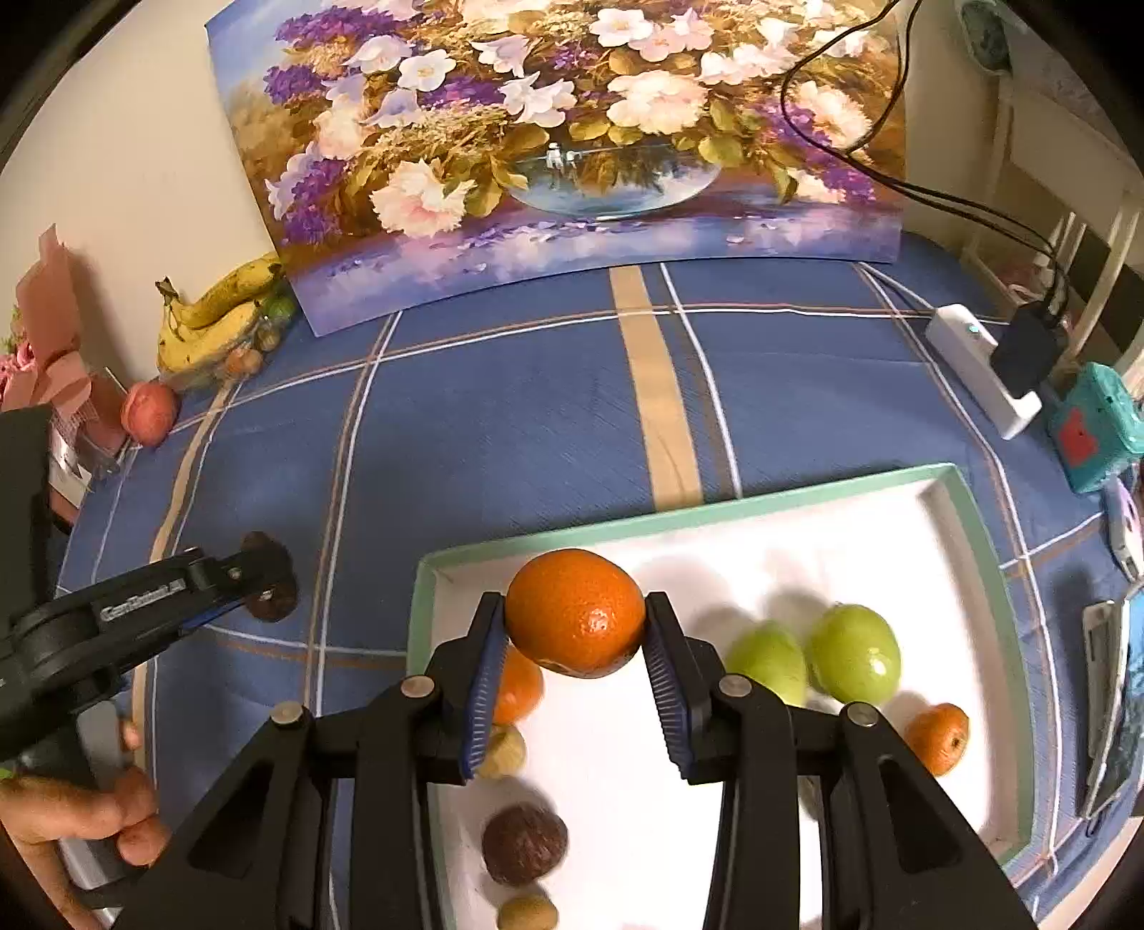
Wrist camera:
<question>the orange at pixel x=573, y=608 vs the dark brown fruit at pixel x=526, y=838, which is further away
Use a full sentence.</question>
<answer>Of the orange at pixel x=573, y=608 and the dark brown fruit at pixel x=526, y=838, the more remote from the camera is the dark brown fruit.</answer>
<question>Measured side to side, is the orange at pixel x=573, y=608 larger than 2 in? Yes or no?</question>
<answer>No</answer>
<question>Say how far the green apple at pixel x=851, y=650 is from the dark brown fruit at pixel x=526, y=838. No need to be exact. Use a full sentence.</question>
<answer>The distance of the green apple at pixel x=851, y=650 from the dark brown fruit at pixel x=526, y=838 is about 6 in.</answer>
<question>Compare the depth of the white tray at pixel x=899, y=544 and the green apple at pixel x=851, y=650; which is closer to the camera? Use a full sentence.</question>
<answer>In the comparison between the white tray at pixel x=899, y=544 and the green apple at pixel x=851, y=650, the closer to the camera is the green apple.</answer>
